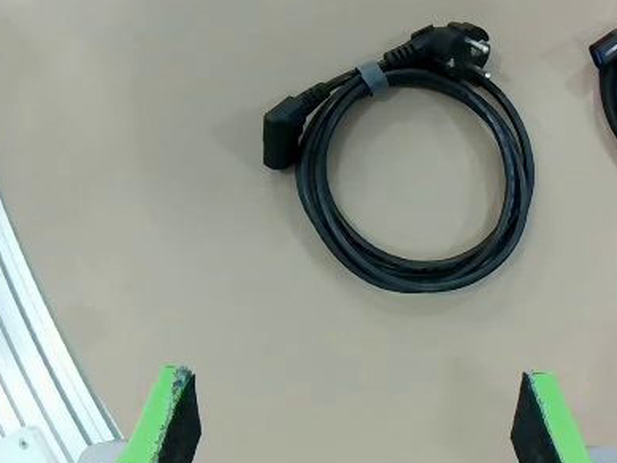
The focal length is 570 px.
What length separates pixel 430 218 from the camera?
0.353 meters

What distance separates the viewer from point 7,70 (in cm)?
39.7

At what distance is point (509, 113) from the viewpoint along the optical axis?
346mm

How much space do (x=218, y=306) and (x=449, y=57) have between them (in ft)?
0.693

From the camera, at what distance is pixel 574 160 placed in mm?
351

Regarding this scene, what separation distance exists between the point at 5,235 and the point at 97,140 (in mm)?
232

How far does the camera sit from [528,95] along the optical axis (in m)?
0.360

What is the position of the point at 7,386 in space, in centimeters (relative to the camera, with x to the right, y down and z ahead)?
(-30.2, 15.5, 50.7)

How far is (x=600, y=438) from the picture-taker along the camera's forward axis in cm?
32.2

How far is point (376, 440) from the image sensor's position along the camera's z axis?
335 millimetres

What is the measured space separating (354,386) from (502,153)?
0.561 ft

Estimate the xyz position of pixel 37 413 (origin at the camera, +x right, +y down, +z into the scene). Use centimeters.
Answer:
(-26.6, 17.8, 50.1)

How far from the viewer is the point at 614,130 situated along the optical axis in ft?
1.130

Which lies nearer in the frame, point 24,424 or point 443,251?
point 443,251

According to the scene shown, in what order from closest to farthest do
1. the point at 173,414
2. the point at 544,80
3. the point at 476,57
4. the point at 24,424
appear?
the point at 173,414
the point at 476,57
the point at 544,80
the point at 24,424

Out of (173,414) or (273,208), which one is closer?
(173,414)

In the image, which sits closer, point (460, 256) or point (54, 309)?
point (460, 256)

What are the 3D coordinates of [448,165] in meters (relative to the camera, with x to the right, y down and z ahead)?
(0.089, -0.042, 0.357)

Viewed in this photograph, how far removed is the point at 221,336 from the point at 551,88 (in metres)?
0.274

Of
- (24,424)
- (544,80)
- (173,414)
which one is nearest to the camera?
(173,414)

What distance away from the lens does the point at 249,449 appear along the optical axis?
1.116 ft

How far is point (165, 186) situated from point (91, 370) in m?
0.132

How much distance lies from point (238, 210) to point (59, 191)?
0.432 feet
